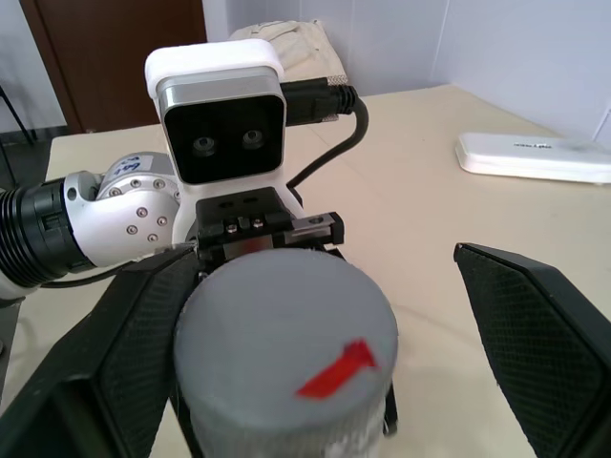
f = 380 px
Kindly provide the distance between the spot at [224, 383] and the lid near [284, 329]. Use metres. 0.015 metres
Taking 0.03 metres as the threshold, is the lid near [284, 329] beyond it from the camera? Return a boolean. true
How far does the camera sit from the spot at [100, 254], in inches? 8.3 inches
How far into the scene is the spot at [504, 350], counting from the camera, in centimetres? 7.9 centimetres
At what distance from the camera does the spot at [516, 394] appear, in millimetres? 75 millimetres
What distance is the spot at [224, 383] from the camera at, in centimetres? 7.0 centimetres
